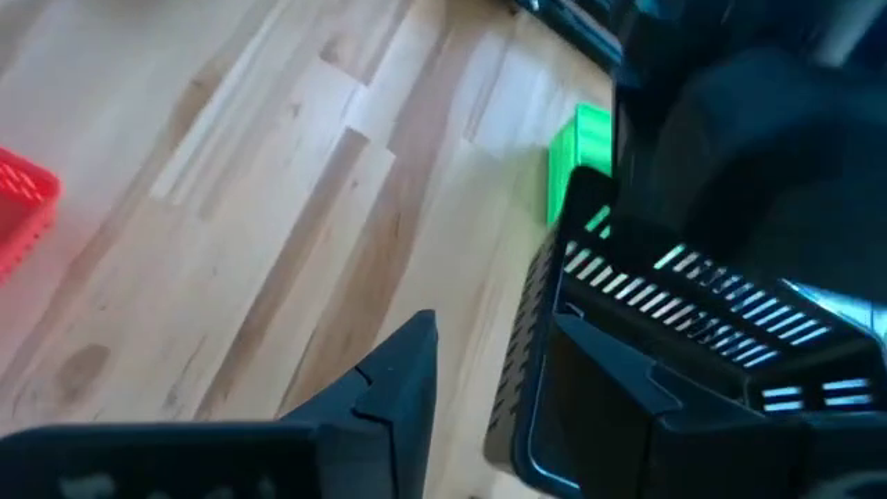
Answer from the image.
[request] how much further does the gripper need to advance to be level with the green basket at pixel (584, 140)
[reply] 32.7 cm
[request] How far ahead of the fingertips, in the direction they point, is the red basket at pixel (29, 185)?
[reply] 12.9 cm
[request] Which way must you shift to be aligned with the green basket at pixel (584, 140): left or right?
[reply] right
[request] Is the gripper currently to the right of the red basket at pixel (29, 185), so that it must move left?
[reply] yep
